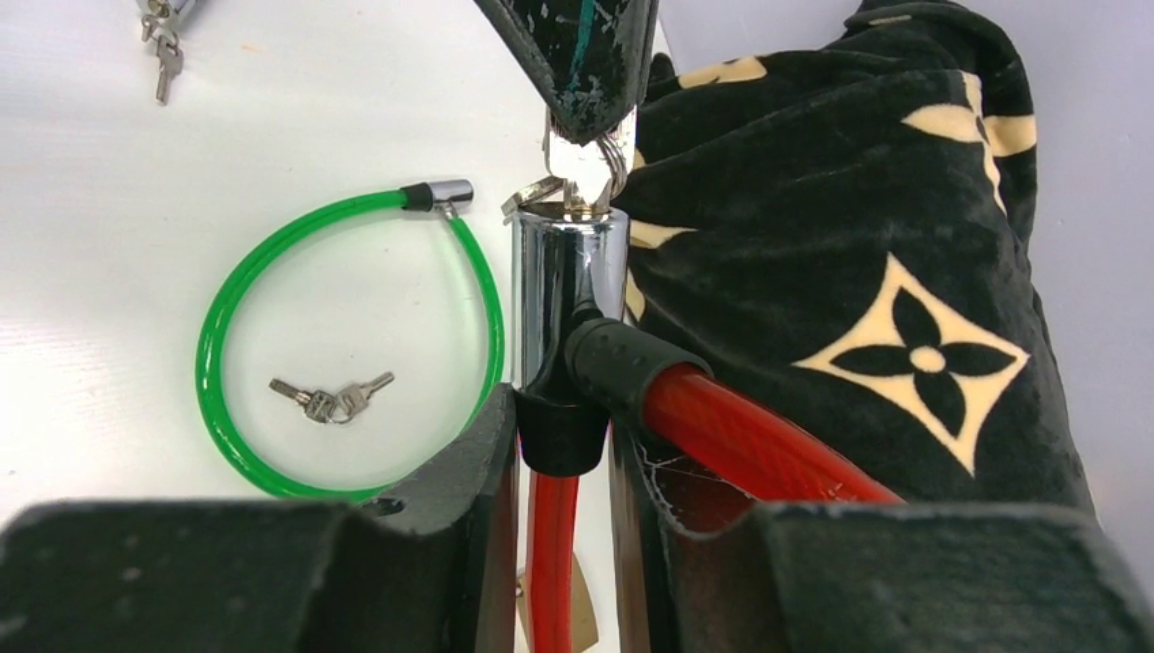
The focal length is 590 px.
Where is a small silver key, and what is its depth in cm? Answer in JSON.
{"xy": [170, 55], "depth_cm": 36.3}
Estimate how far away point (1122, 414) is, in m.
0.49
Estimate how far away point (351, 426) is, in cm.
37.5
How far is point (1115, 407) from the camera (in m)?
0.49
